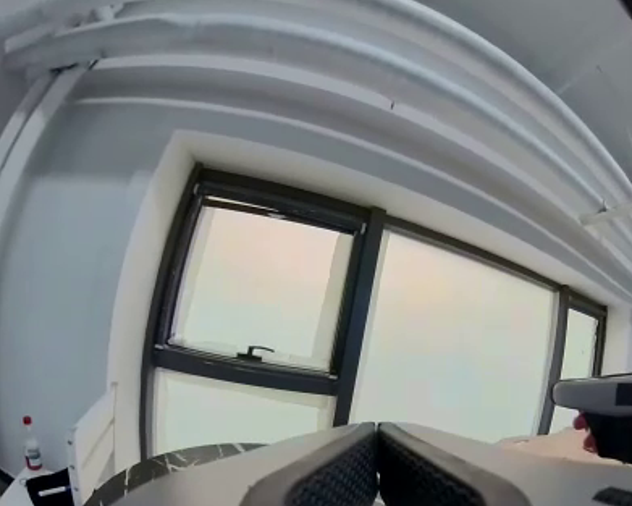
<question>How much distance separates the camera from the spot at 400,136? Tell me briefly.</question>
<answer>That's 1.04 metres.</answer>
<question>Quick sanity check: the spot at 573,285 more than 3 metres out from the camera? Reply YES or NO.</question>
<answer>NO.</answer>
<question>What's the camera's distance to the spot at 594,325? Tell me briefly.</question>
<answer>Around 1.28 metres.</answer>
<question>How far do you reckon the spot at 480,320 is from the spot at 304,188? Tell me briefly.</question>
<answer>My estimate is 1.28 metres.</answer>
